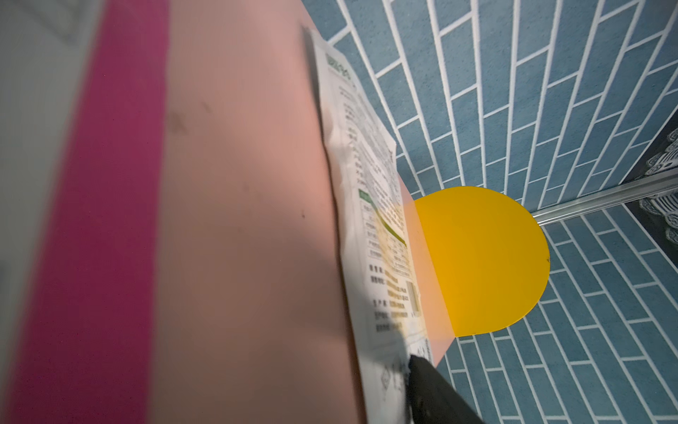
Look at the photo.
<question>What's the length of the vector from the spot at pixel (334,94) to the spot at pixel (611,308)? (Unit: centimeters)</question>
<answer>78.0 centimeters</answer>
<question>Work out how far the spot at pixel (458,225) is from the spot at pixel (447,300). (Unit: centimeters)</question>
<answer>10.2 centimeters</answer>
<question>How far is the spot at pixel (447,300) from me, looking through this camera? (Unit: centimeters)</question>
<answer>33.5 centimeters</answer>
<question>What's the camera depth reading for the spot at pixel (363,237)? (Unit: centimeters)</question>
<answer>8.7 centimeters</answer>
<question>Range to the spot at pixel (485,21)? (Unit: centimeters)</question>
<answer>27.0 centimeters</answer>
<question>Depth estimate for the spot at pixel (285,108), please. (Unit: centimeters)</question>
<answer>7.6 centimeters</answer>
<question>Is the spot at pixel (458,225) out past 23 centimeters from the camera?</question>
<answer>yes</answer>
